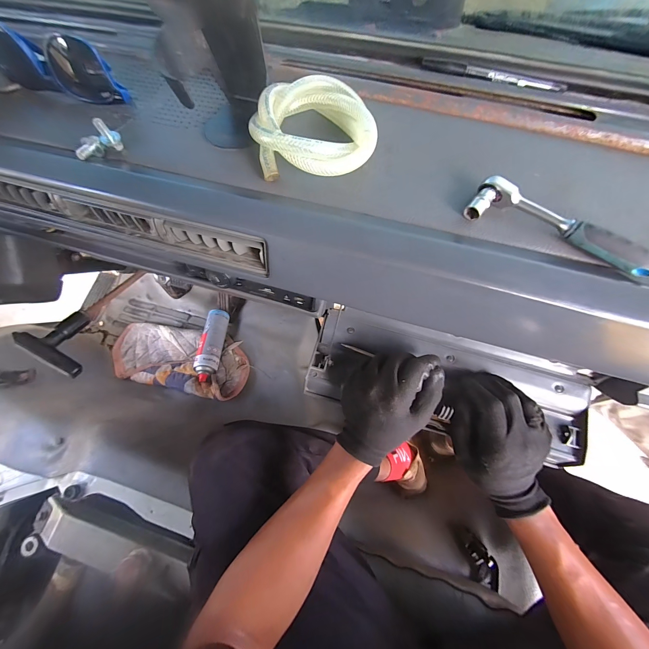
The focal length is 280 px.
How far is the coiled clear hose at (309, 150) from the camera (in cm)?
24.5
